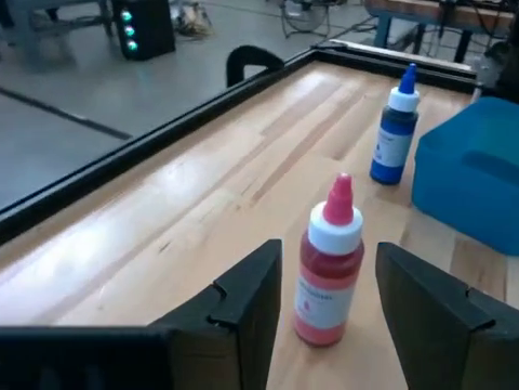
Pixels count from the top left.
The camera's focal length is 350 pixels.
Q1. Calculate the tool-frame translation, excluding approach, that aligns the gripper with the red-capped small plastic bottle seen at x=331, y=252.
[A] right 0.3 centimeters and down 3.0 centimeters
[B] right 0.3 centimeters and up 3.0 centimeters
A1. [A] right 0.3 centimeters and down 3.0 centimeters

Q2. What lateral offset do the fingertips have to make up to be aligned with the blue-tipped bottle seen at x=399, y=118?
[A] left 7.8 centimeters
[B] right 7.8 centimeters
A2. [B] right 7.8 centimeters

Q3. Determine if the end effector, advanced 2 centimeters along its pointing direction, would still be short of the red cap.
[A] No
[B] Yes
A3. [B] Yes

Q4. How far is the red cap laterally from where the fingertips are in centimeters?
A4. right 0.6 centimeters

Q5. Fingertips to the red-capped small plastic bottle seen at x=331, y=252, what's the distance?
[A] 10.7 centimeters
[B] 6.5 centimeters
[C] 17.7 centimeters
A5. [B] 6.5 centimeters

